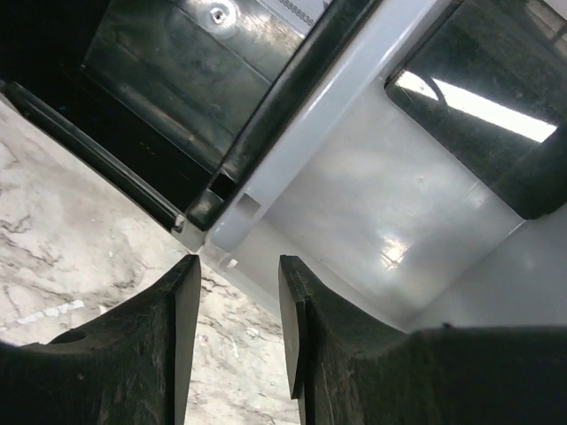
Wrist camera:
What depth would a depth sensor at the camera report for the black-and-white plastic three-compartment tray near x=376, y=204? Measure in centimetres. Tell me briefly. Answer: 19.4 cm.
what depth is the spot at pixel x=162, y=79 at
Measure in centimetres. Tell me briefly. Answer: 19.1 cm from the camera.
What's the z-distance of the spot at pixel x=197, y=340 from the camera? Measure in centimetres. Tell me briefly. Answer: Approximately 23.8 cm.
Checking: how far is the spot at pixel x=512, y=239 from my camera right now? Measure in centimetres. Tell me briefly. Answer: I'd say 18.6 cm.
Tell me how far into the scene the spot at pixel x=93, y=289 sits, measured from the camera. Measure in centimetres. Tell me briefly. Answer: I'd say 24.0 cm.
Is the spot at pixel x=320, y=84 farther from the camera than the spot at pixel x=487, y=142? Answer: no
